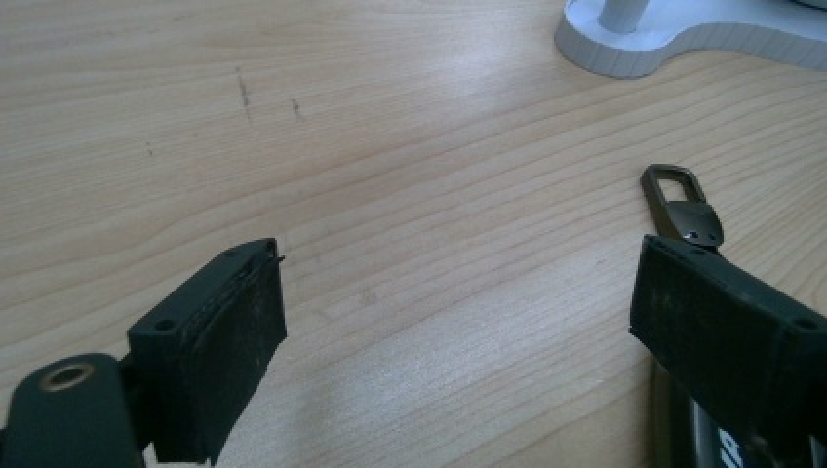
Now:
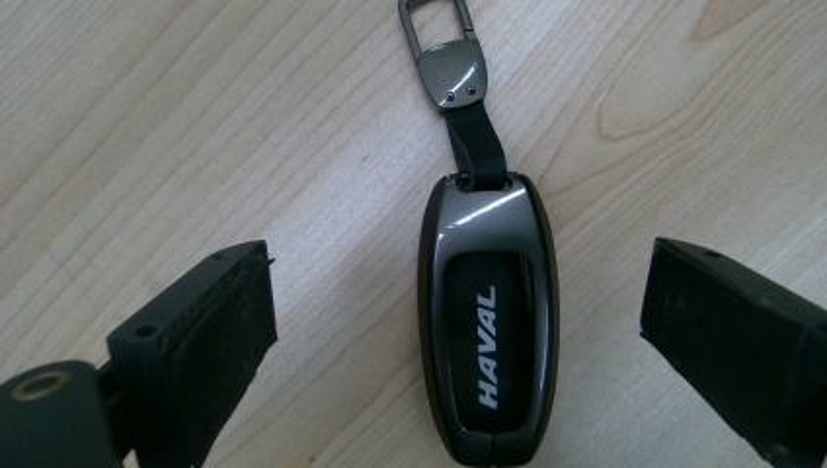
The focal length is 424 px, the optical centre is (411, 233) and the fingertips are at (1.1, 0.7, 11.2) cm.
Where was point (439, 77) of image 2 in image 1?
[684, 219]
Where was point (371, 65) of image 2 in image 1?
[614, 201]
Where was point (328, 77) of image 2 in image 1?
[578, 197]
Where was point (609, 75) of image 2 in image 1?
[818, 271]
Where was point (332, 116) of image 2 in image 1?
[576, 223]
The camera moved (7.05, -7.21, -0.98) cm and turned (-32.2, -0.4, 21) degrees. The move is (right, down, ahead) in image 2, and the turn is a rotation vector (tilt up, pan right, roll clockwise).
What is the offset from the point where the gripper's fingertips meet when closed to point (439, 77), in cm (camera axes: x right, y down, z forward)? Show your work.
In image 1: (684, 219)
Lens distortion: small
With the camera's turn undone = (684, 219) rotated by (32.2, 0.4, -21) degrees = (688, -192)
Disparity in y = -192 - 77 = -269 px
Pixels from centre = -192 - 233 = -425 px
Depth = (focal length × move down - pixels from centre × move ahead) / disparity = (424 × (-7.21) - (-425) × (-0.98)) / (-269) = (-3057.04 - 416.5) / (-269) = -3473.54 / (-269) = 12.9 cm
Right of the camera = (x - centre x) × depth / focal length = (439 - 411) × 12.9 / 424 = 0.9 cm
Down from the camera = (y - centre y) × depth / focal length = (77 - 233) × 12.9 / 424 = -4.7 cm
Offset = (right, down, depth) - fingertips = (0.9, -4.7, 12.9) - (1.1, 0.7, 11.2) = (-0.2, -5.4, 1.7) cm
Between the fingers? no
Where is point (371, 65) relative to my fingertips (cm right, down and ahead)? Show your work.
In image 1: (614, 201)
Lens distortion: small
With the camera's turn undone = (614, 201) rotated by (32.2, 0.4, -21) degrees = (595, -182)
Disparity in y = -182 - 65 = -247 px
Pixels from centre = -182 - 233 = -415 px
Depth = (focal length × move down - pixels from centre × move ahead) / disparity = (424 × (-7.21) - (-415) × (-0.98)) / (-247) = (-3057.04 - 406.7) / (-247) = -3463.74 / (-247) = 14.0 cm
Right of the camera = (x - centre x) × depth / focal length = (371 - 411) × 14.0 / 424 = -1.3 cm
Down from the camera = (y - centre y) × depth / focal length = (65 - 233) × 14.0 / 424 = -5.5 cm
Offset = (right, down, depth) - fingertips = (-1.3, -5.5, 14.0) - (1.1, 0.7, 11.2) = (-2.4, -6.2, 2.8) cm
Between the fingers? no
